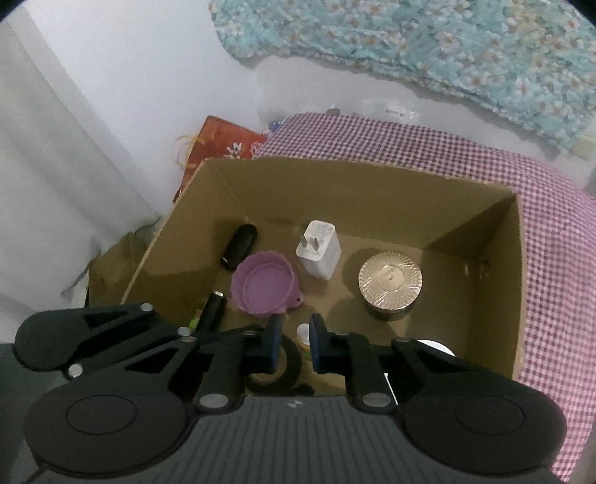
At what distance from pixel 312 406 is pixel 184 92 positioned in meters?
0.92

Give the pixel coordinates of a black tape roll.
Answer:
(275,366)

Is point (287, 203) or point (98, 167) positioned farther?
point (98, 167)

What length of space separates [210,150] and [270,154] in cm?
40.3

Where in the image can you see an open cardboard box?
[372, 178]

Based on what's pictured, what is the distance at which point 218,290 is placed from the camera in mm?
327

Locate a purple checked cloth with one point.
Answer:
[551,223]

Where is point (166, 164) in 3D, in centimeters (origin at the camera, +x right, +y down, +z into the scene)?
(-39.7, -27.5, 76.4)

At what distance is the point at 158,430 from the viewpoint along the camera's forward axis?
0.04 metres

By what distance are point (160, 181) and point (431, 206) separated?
788mm

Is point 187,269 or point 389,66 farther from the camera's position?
point 389,66

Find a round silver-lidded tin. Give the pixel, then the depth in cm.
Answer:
(390, 280), 23.5 cm

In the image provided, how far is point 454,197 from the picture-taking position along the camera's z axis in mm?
201

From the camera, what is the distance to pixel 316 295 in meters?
0.29

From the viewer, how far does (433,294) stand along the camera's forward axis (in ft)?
0.84

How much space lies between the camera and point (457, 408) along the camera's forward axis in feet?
0.16

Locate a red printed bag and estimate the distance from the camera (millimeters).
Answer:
(219, 145), 771 millimeters

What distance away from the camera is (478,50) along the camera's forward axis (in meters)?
0.45

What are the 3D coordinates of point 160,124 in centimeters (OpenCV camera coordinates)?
(-39.9, -38.1, 69.1)

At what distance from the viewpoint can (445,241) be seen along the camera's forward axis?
0.832 feet

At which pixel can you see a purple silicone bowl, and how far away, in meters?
[263,285], 0.303 meters

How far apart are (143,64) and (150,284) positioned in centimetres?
69.6

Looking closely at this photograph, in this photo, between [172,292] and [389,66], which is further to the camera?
[389,66]
